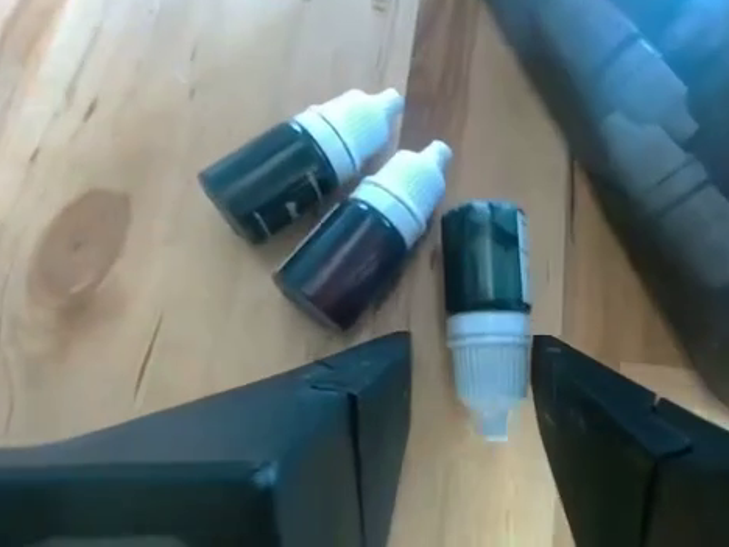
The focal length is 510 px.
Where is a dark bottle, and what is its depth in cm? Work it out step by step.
Position in the image: (270, 181)
Edges: (288, 121), (333, 190)
Apparent size = √((333 - 288)² + (190 - 121)²) = 82 px
Physical size ≈ 1.7 cm
Depth = focal length × physical size / apparent size = 510 × 1.7 / 82 = 10.6 cm
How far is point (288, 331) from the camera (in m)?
0.110
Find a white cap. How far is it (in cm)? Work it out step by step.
Position in the image: (401, 190)
Edges: (388, 162), (437, 204)
Apparent size = √((437 - 388)² + (204 - 162)²) = 65 px
Physical size ≈ 1.4 cm
Depth = focal length × physical size / apparent size = 510 × 1.4 / 65 = 11.0 cm
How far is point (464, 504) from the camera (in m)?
0.105
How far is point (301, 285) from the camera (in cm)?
10.1
